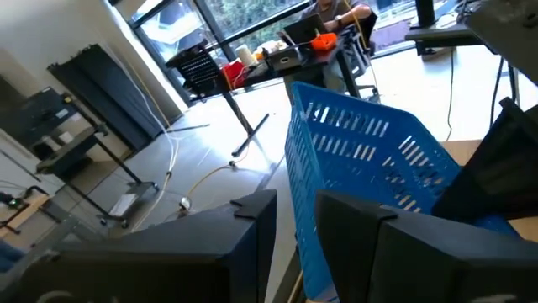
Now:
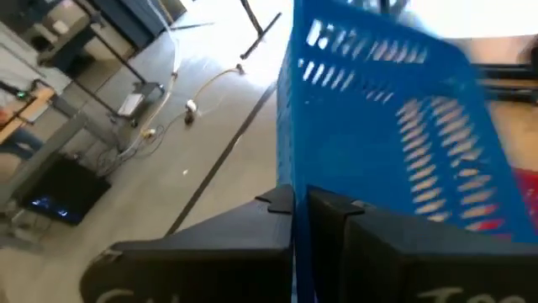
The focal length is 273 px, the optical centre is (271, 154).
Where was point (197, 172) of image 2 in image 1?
hidden
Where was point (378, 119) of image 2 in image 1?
hidden
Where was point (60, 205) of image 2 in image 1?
out of view
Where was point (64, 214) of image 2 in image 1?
out of view
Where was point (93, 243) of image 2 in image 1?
out of view
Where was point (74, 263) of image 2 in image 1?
out of view
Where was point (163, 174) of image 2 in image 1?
hidden
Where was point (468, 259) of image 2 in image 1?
on the gripper
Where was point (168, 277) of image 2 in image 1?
on the gripper
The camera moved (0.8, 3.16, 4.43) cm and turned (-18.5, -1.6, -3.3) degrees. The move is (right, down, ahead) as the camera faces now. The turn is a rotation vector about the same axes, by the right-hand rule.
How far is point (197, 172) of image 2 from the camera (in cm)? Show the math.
Same point in image 1: hidden, so can't triangulate
Depth ≈ 202.3 cm
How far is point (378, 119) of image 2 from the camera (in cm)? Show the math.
Same point in image 1: hidden, so can't triangulate
Depth ≈ 21.0 cm
